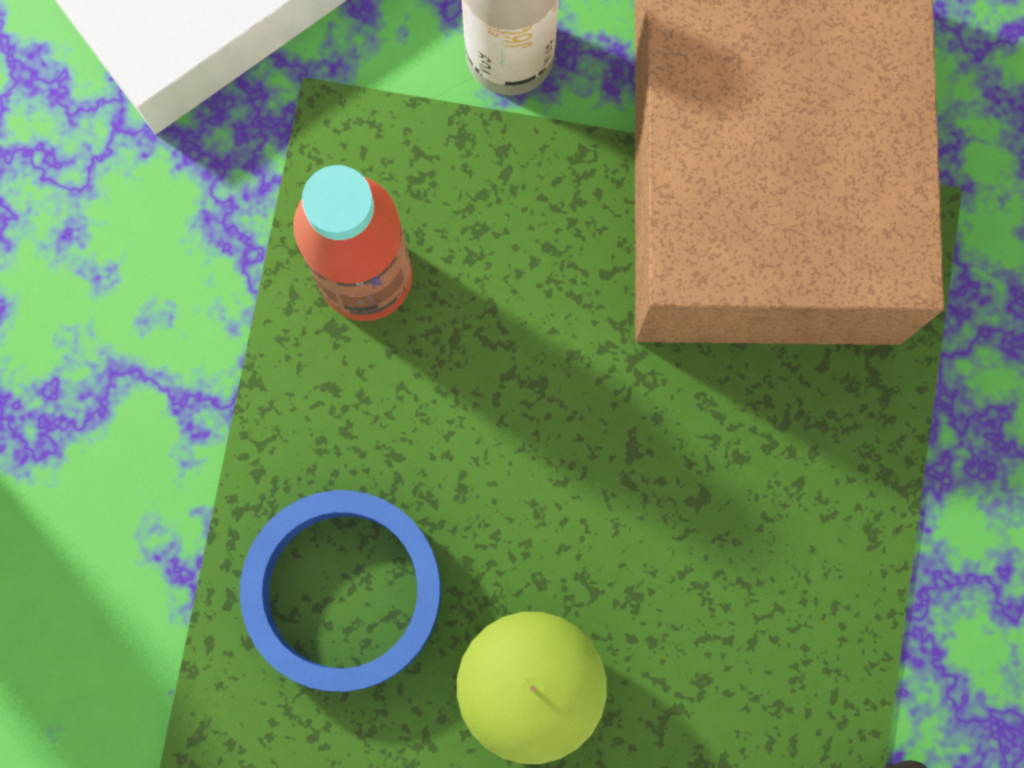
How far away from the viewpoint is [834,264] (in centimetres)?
74.8

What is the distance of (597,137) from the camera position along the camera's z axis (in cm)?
84.7

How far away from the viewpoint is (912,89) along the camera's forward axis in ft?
2.500

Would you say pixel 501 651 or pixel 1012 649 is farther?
pixel 1012 649

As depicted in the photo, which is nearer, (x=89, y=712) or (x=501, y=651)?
(x=501, y=651)

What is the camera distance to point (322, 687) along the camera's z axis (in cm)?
77.5

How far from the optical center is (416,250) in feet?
2.745

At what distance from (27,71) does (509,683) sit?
41.5 centimetres

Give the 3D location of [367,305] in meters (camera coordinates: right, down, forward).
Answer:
(-0.072, -0.039, 0.795)

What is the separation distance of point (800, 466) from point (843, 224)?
0.442 ft

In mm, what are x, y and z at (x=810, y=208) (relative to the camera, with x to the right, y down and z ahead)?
(140, -82, 752)

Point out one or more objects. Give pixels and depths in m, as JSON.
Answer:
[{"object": "bottle", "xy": [353, 243], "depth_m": 0.714}]

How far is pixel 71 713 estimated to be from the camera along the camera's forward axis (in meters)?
0.798

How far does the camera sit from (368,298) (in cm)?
78.2

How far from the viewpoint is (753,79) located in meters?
0.763

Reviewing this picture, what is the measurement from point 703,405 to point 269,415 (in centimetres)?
22.2

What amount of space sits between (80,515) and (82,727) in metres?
0.105
